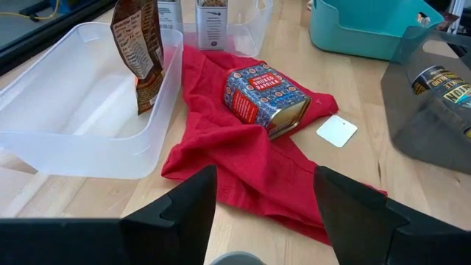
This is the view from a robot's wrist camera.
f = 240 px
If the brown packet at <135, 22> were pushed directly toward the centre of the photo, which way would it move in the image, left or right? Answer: right
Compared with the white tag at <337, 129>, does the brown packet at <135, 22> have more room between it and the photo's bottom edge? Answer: yes
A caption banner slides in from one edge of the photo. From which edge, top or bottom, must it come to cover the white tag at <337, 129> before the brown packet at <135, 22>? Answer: bottom
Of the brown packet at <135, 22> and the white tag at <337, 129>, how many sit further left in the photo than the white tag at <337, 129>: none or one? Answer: one
